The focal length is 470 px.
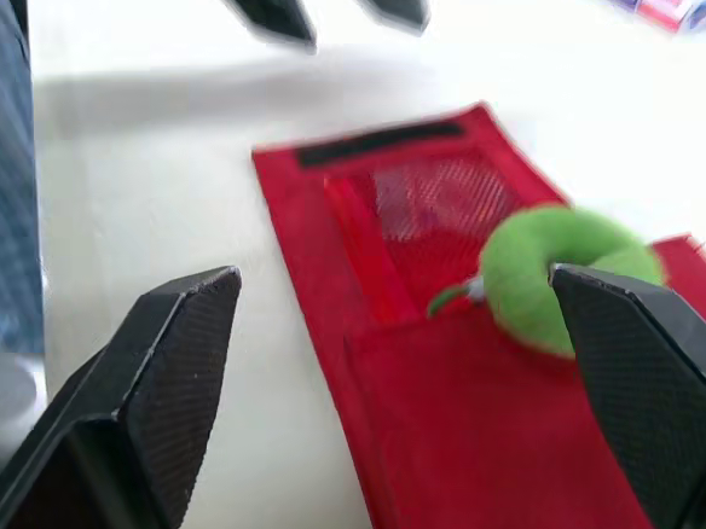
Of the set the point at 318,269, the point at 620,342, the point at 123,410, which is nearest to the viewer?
the point at 123,410

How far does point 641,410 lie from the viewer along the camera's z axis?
0.073 m

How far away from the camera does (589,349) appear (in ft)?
0.293

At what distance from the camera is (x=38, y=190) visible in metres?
0.291

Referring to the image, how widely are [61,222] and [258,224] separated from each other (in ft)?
0.385

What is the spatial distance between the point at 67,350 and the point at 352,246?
6.02 inches

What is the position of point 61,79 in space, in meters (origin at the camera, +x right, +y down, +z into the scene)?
(-0.233, -0.148, 0.364)

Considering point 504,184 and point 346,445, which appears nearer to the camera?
point 346,445

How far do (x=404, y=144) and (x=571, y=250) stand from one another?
0.612 ft

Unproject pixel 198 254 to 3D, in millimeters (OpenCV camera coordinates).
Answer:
(-87, -6, 263)

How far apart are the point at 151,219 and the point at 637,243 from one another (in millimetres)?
249

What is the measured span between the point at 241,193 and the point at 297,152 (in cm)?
5.2

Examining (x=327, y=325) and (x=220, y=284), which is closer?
(x=220, y=284)

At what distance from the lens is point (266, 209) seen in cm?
28.6

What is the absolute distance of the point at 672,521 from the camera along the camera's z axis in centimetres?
6.7

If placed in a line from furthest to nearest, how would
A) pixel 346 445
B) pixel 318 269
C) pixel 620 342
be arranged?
1. pixel 318 269
2. pixel 346 445
3. pixel 620 342

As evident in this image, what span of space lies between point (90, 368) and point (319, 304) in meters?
0.181

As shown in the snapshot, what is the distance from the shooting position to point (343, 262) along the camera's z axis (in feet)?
0.847

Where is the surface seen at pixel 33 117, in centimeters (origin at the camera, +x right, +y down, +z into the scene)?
(-23.3, -10.7, 33.3)

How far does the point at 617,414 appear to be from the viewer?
7.9 centimetres

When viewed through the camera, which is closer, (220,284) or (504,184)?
(220,284)

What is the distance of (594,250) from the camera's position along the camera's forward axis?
15.7 centimetres

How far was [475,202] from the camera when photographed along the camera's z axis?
28.4 centimetres
